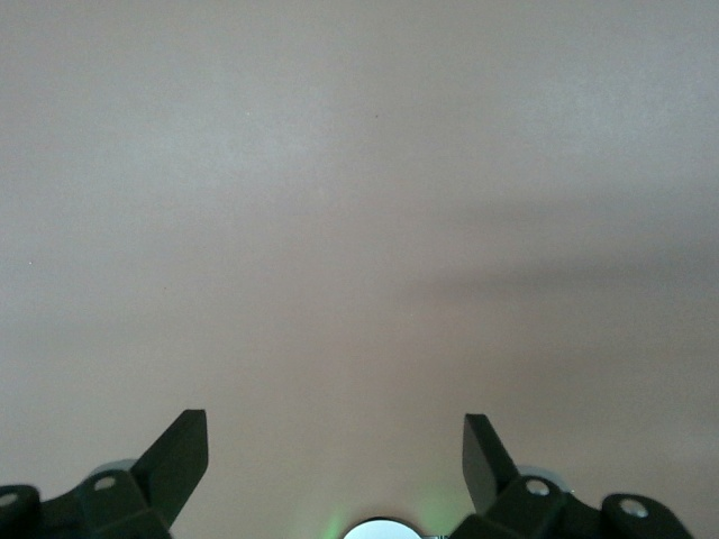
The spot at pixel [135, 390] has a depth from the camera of 66.0 cm.
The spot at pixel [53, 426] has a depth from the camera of 67.8 cm.
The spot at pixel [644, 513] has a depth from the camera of 9.4 cm.
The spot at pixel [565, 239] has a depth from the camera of 58.8 cm.
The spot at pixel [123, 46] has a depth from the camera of 55.0 cm.
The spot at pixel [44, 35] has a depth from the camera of 55.0 cm.
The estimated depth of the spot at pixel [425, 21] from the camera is 53.3 cm.
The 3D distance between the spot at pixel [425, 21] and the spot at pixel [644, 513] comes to 57.1 cm.
